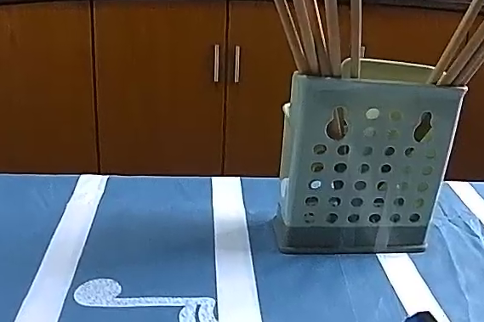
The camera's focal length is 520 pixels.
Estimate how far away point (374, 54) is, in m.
1.508
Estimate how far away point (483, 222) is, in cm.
45.5
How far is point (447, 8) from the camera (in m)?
1.452
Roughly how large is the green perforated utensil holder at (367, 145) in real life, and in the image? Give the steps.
Physical size ~ 15.7 cm
Edges: (362, 252), (378, 60)
Size in pixels = sqrt((378 - 362)**2 + (252 - 60)**2) = 193 px
